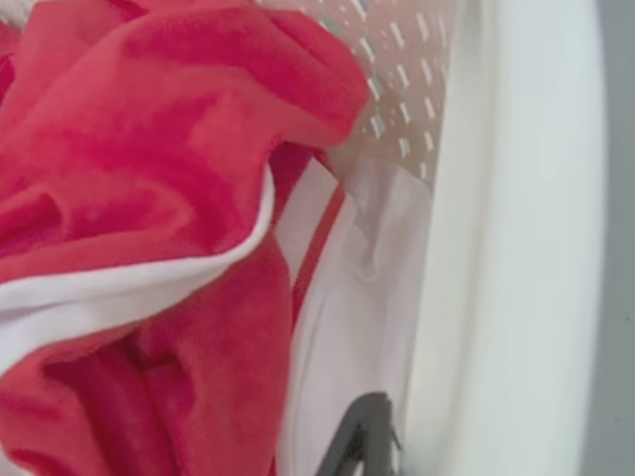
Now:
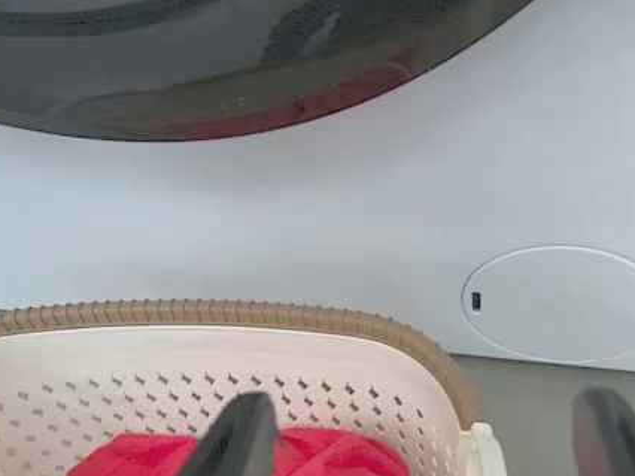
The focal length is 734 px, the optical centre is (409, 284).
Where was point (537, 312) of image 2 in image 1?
out of view
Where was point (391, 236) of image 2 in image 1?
out of view
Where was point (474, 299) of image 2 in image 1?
out of view
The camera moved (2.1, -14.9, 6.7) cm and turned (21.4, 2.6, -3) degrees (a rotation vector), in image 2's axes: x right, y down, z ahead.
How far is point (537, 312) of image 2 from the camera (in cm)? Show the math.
In image 1: out of view, so can't triangulate
Depth by eye ≈ 40.9 cm
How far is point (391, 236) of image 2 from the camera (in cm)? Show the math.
In image 1: out of view, so can't triangulate
Depth by eye ≈ 37.1 cm
